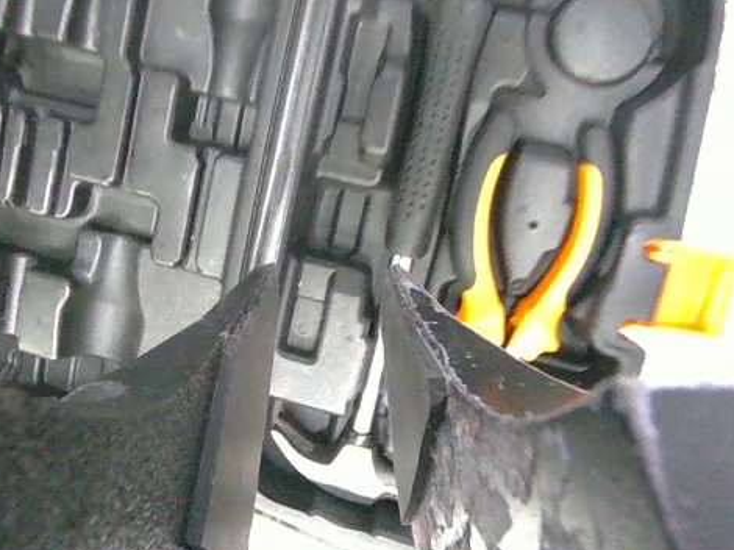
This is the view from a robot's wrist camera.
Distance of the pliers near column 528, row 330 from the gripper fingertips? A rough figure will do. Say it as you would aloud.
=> five inches
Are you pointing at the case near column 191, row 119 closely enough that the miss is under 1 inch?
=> no
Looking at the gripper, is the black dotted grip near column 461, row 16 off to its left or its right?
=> right
